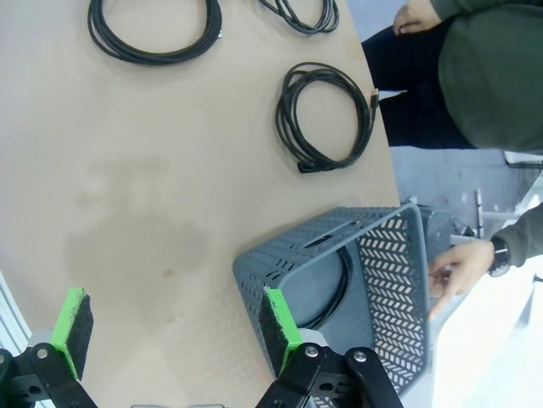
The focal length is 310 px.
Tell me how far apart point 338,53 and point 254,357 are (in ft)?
1.302

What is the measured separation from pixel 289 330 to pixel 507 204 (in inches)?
94.10

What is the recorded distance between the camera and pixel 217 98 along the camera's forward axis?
0.346 metres

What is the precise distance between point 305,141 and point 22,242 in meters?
0.359

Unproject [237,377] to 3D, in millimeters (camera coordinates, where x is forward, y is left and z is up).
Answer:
(353, 36, -207)

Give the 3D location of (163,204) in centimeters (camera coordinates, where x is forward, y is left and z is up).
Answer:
(34.6, 12.0, 1.1)

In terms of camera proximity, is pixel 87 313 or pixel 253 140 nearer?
pixel 87 313

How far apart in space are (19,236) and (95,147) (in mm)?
145

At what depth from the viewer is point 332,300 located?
17.33 inches

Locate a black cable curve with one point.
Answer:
[343, 285]

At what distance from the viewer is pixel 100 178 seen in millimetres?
337

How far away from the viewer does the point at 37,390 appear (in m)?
0.075

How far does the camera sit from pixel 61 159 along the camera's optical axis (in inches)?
12.32

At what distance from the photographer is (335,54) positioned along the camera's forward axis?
1.160 ft

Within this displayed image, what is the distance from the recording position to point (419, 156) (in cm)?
154.1

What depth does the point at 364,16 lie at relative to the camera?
48.25 inches
